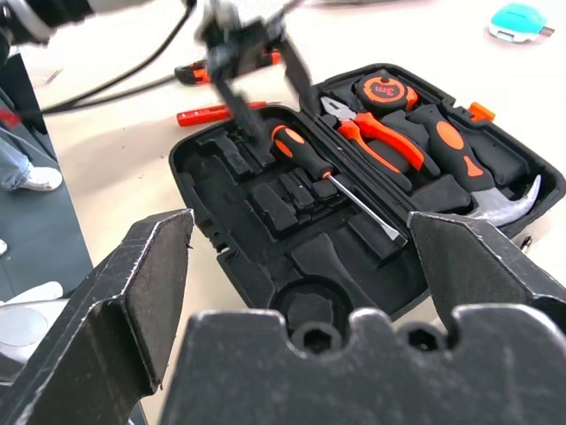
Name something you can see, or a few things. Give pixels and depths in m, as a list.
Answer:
- screwdriver (305, 155): 0.327 m

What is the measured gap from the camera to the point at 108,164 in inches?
14.34

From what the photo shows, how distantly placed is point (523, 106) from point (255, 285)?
367 millimetres

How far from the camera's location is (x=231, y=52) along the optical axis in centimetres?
29.1

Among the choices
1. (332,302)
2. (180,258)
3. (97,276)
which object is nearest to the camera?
(97,276)

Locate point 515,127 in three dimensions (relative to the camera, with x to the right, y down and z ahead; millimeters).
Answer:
(250, -88, 375)

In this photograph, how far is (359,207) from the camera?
29.5cm

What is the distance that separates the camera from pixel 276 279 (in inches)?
10.19

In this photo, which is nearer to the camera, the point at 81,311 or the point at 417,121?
the point at 81,311

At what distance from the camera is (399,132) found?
33.8 cm

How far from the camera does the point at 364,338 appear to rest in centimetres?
4.7

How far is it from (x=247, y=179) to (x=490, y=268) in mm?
276

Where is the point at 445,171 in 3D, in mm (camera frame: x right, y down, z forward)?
(147, -34, 315)

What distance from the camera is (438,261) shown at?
8.8 centimetres

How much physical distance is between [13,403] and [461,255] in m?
0.081

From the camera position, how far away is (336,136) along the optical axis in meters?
0.337

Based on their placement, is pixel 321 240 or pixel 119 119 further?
pixel 119 119
